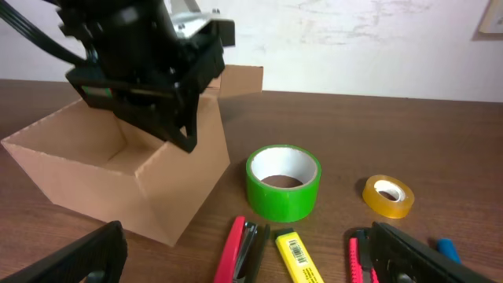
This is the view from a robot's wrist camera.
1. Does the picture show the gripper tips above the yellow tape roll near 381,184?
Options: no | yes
no
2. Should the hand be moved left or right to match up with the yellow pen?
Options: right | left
right
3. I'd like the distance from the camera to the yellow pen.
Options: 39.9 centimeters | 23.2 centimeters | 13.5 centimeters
23.2 centimeters
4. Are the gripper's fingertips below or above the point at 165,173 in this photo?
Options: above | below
below
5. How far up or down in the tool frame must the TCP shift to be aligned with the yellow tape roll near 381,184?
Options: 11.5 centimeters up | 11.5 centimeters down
11.5 centimeters down
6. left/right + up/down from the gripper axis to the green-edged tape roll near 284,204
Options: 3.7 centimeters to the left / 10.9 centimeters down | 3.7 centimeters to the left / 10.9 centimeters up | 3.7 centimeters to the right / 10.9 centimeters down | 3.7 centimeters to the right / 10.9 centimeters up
3.7 centimeters to the right / 10.9 centimeters down
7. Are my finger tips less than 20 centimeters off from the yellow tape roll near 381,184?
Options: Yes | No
No
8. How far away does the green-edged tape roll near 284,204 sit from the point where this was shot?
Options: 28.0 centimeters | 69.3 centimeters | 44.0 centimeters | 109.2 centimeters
28.0 centimeters
